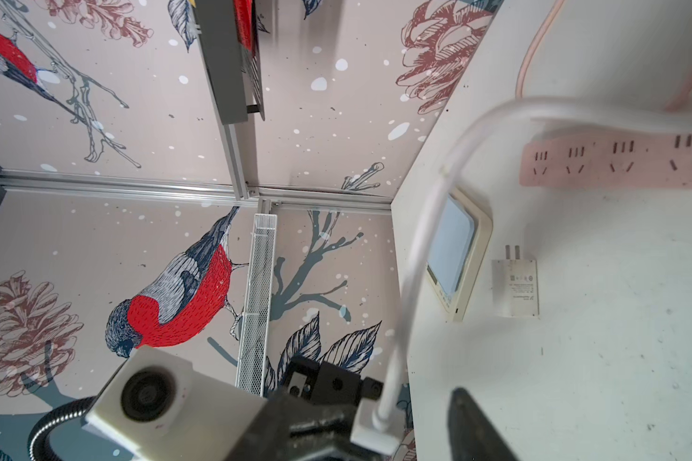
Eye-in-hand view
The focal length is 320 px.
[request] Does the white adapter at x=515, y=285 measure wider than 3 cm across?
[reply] yes
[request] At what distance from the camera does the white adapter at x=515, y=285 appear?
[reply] 34.9 cm
